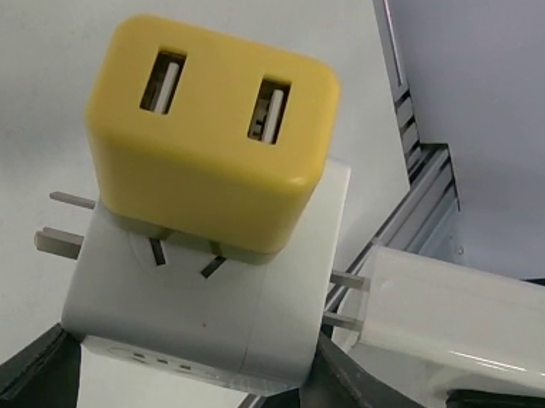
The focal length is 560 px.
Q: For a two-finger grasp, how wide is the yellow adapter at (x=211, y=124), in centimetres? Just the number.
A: 4.0
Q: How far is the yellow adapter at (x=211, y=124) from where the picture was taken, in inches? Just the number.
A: 3.5
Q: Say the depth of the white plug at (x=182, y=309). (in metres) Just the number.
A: 0.126
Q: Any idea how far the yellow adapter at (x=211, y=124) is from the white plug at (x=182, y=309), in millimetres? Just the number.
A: 49
